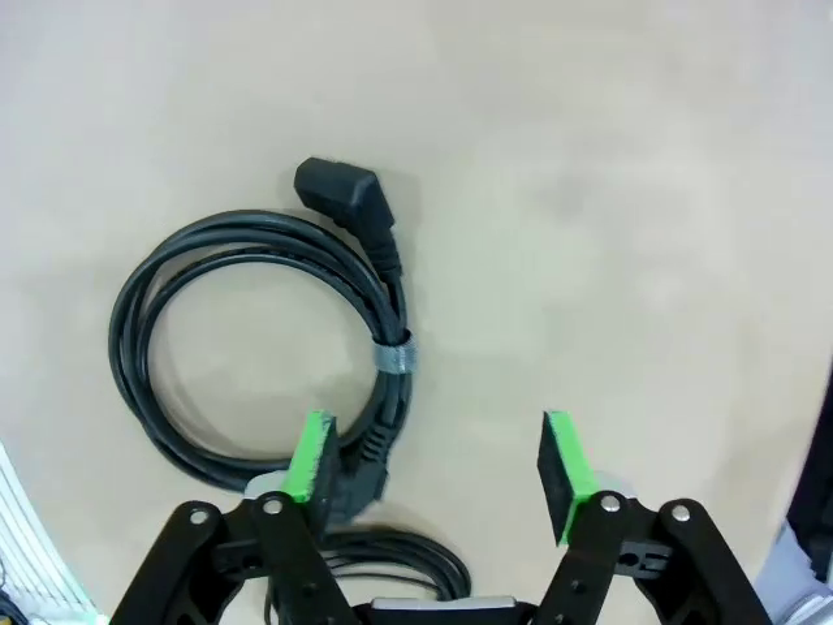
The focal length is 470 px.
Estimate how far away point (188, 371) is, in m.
0.217
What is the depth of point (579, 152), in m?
0.199
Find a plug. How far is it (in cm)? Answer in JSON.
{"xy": [342, 192], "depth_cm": 16.8}
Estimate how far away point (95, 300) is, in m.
0.202
